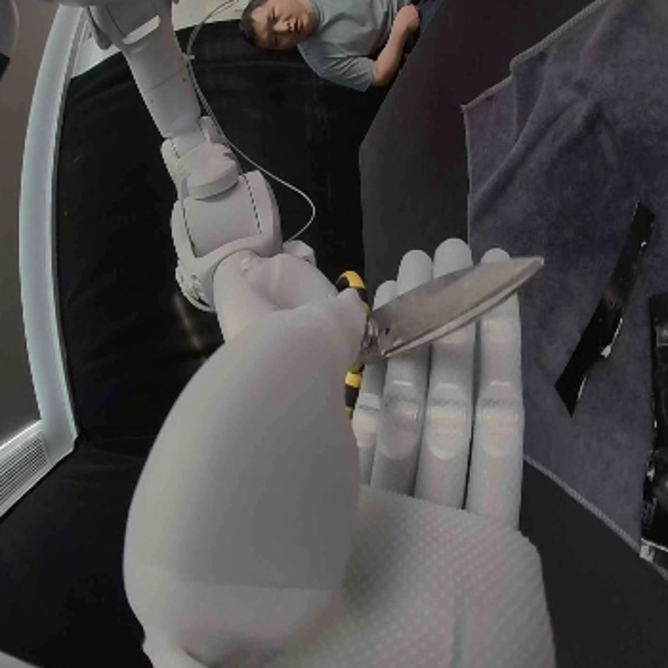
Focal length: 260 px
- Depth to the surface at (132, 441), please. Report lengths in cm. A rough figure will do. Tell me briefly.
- About 119 cm from the camera.
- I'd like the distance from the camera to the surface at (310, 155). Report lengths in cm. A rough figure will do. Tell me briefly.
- It's roughly 120 cm from the lens.
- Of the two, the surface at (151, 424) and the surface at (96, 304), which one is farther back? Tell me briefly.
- The surface at (151, 424) is the more distant one.
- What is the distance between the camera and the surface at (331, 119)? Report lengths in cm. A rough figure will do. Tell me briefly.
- I'd say 119 cm.
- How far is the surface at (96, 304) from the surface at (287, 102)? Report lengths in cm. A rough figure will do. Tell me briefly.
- The distance is about 131 cm.
